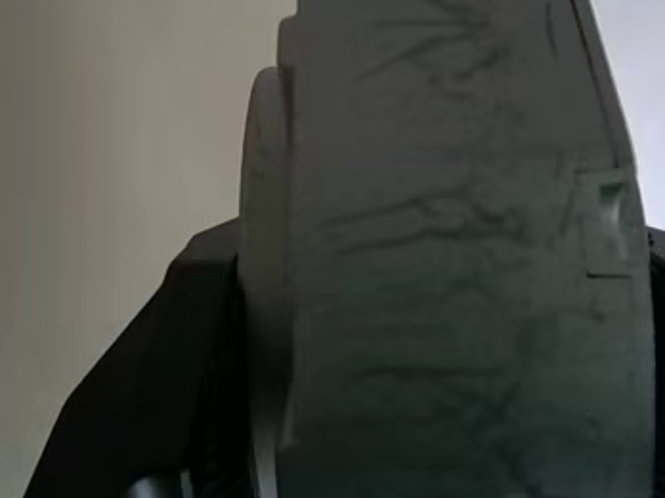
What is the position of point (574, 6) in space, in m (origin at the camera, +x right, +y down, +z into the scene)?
(0.027, -0.027, 0.081)

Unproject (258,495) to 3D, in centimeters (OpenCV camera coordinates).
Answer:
(-0.7, 2.5, 7.9)

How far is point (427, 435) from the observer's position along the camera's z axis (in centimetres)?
6.6

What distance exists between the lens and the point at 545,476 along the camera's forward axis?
0.067 metres

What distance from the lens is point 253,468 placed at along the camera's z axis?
0.079 meters

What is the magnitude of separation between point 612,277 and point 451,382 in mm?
17

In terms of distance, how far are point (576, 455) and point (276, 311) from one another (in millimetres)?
30

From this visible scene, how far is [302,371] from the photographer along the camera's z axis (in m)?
0.067

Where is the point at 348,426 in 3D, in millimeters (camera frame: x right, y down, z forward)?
(1, 15, 66)

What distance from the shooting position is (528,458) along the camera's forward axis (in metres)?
0.067

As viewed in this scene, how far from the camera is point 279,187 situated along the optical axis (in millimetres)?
76

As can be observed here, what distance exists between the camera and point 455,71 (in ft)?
0.246

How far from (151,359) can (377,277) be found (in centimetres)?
2.2

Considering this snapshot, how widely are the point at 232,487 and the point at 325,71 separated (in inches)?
1.64

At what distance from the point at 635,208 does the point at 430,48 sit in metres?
0.026

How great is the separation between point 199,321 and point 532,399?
0.031 meters

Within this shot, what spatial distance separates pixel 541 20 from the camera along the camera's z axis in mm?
79

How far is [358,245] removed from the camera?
0.068m
